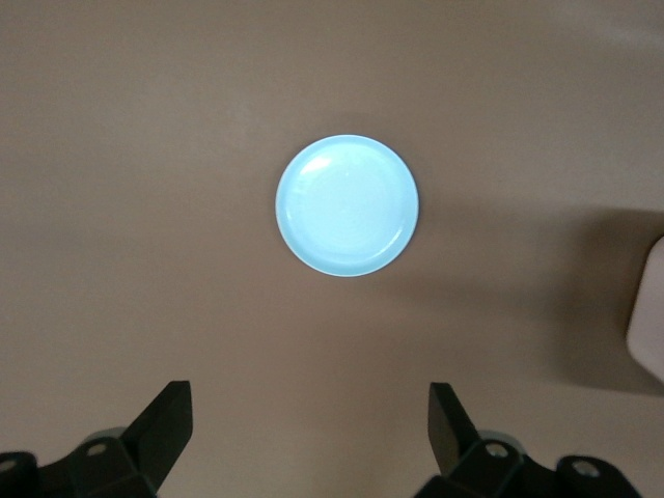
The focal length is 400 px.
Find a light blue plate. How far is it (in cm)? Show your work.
Pixel: (347, 192)
Edges: (276, 205), (417, 205)
Span in pixels = 417 - 276 = 141 px
True span: about 18.6 cm
Depth = focal length * true span / span in pixels = 400 * 18.6 / 141 = 52.8 cm
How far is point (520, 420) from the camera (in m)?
0.591
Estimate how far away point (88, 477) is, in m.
0.093
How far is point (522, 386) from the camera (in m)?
0.581
